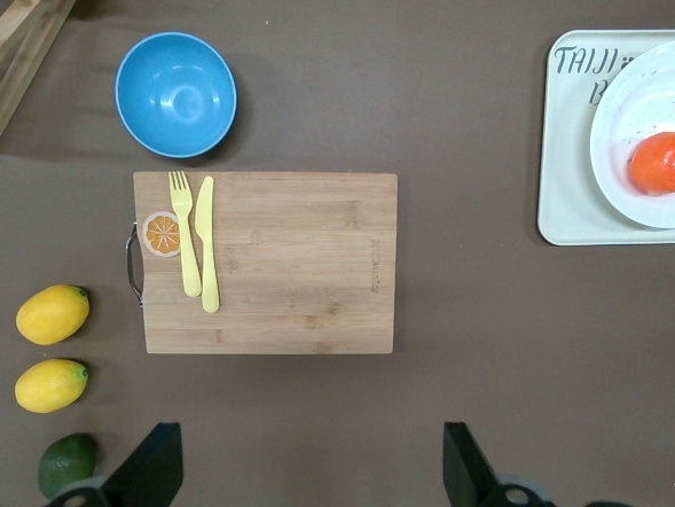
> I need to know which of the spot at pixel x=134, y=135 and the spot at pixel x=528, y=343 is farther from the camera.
spot at pixel x=528, y=343
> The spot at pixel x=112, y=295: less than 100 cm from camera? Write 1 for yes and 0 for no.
1
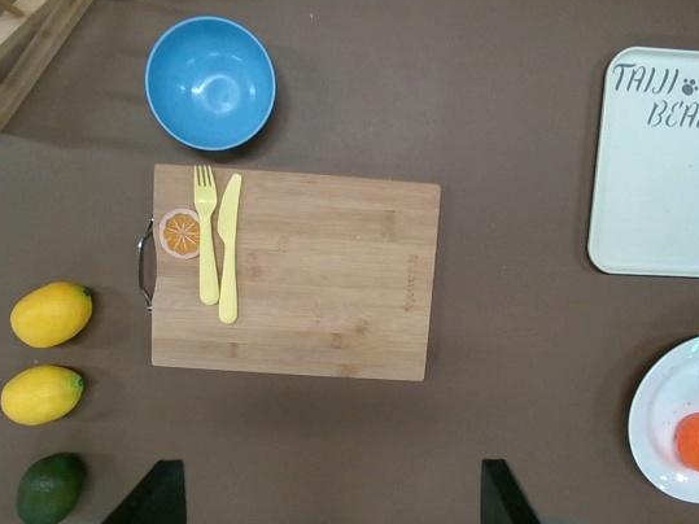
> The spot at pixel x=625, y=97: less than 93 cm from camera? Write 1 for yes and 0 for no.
1
